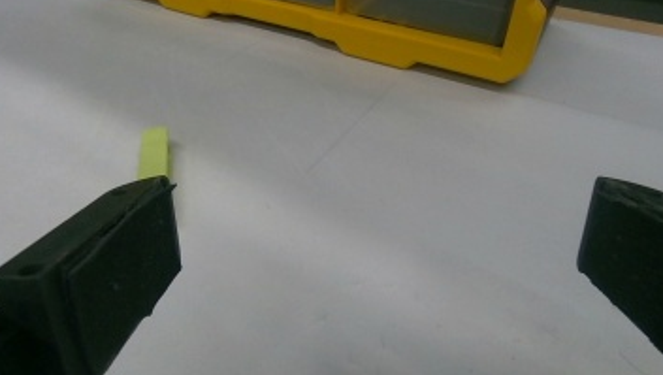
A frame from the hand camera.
Query: The spot at pixel [584, 172] vs the spot at pixel [161, 195]: is the first one nearer the camera? Write 1 for yes and 0 for no.
Result: 0
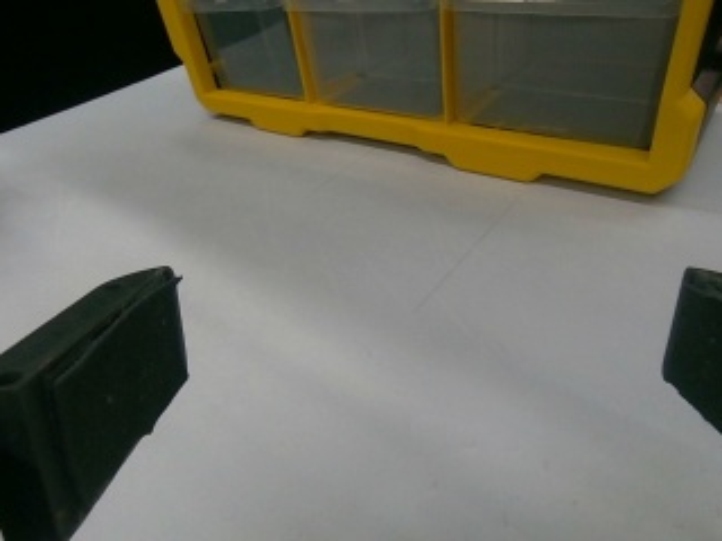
Query: The spot at pixel [233, 113] vs the spot at pixel [332, 226]: is the first one nearer the camera? Write 1 for yes and 0 for no.
Result: 0
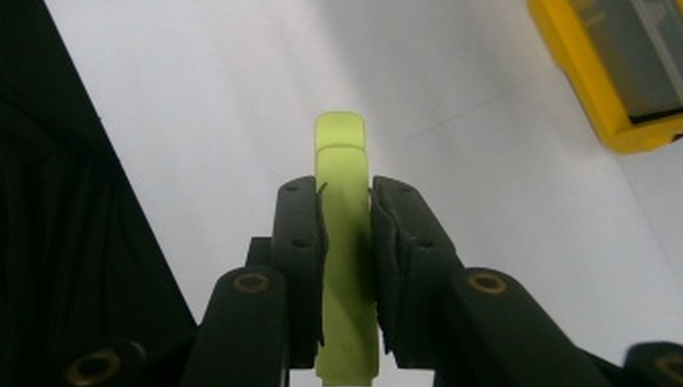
Query: The spot at pixel [71, 9] vs the spot at pixel [454, 292]: is the first one nearer the camera? Write 1 for yes and 0 for no.
Result: 0
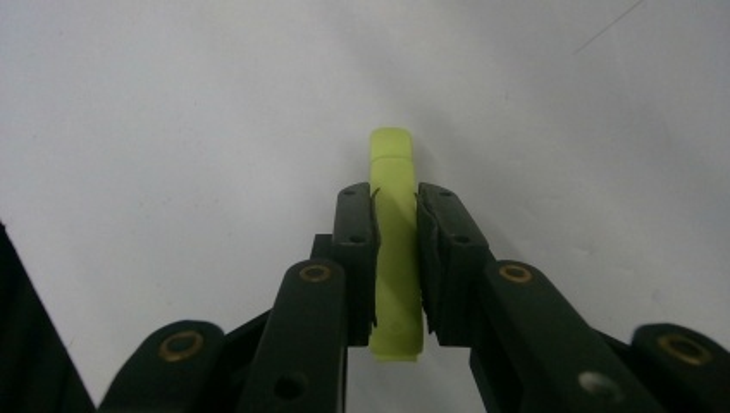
Query: The spot at pixel [634, 93] vs the spot at pixel [124, 374]: is the first one nearer the camera? Write 1 for yes and 0 for no.
Result: 0
